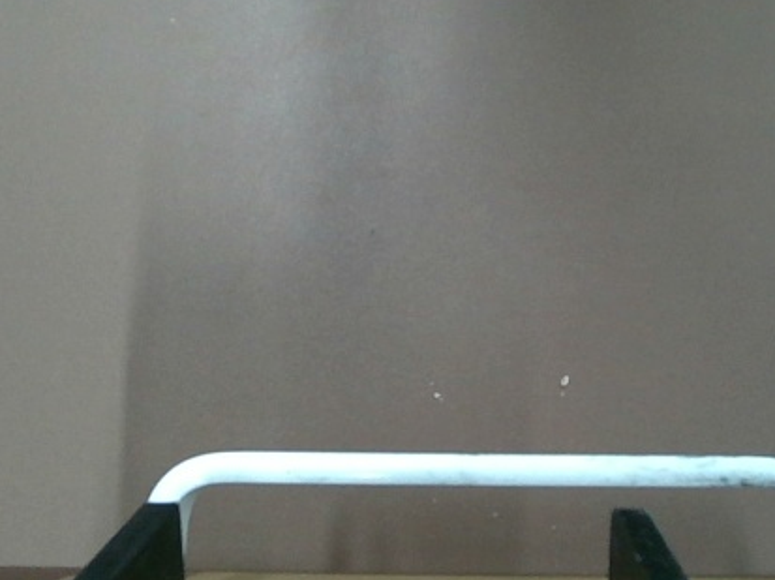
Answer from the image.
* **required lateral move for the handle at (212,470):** Left.
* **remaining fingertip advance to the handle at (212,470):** 0.041 m.
